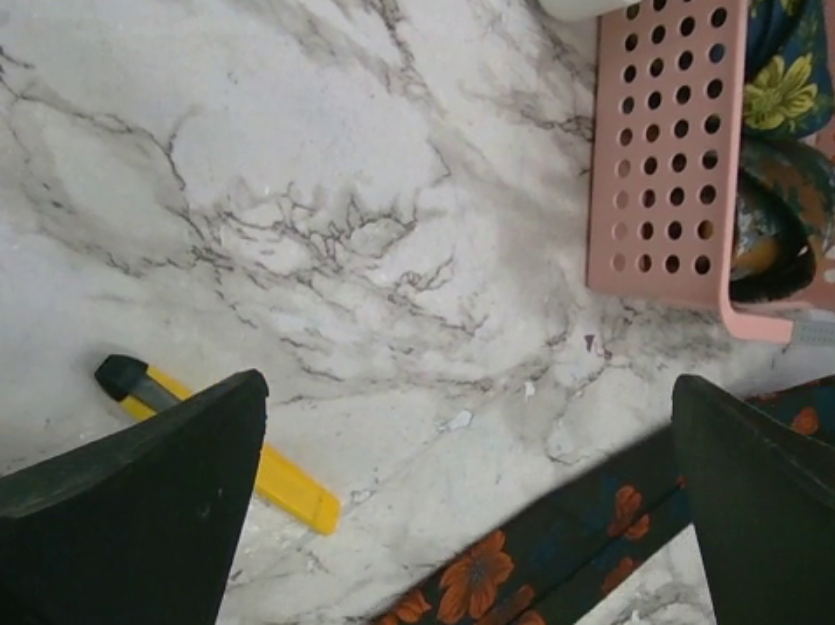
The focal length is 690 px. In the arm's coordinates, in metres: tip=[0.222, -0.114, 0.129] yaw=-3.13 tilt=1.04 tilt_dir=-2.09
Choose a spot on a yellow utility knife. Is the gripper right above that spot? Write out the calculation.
Yellow utility knife: at (145, 391)
Where the gripper would land: (255, 349)
Error right in the picture ≈ -0.039 m
Error up in the picture ≈ -0.010 m
Picture right, in the arm's axes = (cos(yaw), sin(yaw)) = (cos(-3.13), sin(-3.13)) = (-1.000, -0.012)
Picture up, in the arm's axes = (-sin(yaw), cos(yaw)) = (0.012, -1.000)
Move = error right · picture right + error up · picture up = -0.039 · (-1.000, -0.012) + (-0.010) · (0.012, -1.000) = (0.039, 0.010) m
New position = tip + move = (0.222, -0.114) + (0.039, 0.010) = (0.261, -0.104) m
Distance to move = √(0.039² + 0.010²) = 0.040 m
Lined up (within 0.02 m)? 0.040 ≥ 0.02, so no
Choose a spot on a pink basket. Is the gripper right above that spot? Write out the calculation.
Pink basket: at (669, 51)
Where the gripper would land: (255, 349)
Error right in the picture ≈ 0.166 m
Error up in the picture ≈ 0.126 m
Picture right, in the arm's axes = (cos(yaw), sin(yaw)) = (cos(-3.13), sin(-3.13)) = (-1.000, -0.012)
Picture up, in the arm's axes = (-sin(yaw), cos(yaw)) = (0.012, -1.000)
Move = error right · picture right + error up · picture up = 0.166 · (-1.000, -0.012) + 0.126 · (0.012, -1.000) = (-0.164, -0.128) m
New position = tip + move = (0.222, -0.114) + (-0.164, -0.128) = (0.058, -0.242) m
Distance to move = √((-0.164)² + (-0.128)²) = 0.208 m
Lined up (within 0.02 m)? 0.208 ≥ 0.02, so no
